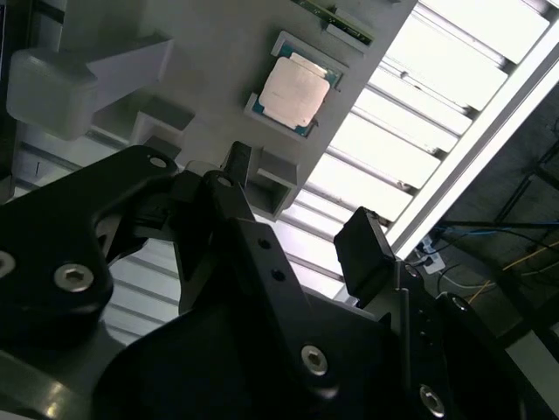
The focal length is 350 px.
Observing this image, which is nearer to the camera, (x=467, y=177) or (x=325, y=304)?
(x=325, y=304)

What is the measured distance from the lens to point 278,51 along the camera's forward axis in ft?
0.798

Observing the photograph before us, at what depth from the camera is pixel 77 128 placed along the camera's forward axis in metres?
0.148

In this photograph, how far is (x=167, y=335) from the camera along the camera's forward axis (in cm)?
6.4

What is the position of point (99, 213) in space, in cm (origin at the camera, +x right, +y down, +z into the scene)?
(-4.0, 0.1, 7.7)

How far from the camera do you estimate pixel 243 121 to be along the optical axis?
28.2 cm

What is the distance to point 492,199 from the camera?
4.085 ft

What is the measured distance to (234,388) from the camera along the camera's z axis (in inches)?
2.40

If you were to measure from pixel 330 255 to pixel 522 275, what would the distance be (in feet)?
4.729

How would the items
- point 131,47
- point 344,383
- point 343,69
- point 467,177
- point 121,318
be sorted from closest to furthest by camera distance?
point 344,383 → point 131,47 → point 343,69 → point 467,177 → point 121,318

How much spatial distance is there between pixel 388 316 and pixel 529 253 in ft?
5.224

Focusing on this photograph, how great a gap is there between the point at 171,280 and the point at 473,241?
1287 mm

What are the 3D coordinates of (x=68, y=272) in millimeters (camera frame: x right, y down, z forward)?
(-37, 11, 60)

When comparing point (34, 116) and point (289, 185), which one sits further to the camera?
point (289, 185)

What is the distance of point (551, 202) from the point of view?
4.056 ft

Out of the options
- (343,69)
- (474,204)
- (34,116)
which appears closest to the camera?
(34,116)

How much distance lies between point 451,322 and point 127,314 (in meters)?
0.392

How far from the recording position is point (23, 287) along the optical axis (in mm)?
55

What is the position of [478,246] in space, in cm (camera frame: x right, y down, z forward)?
(77.8, 14.8, 133.4)

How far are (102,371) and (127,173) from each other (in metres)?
0.053

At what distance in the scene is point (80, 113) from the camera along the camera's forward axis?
145 millimetres

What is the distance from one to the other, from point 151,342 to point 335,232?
0.955 ft
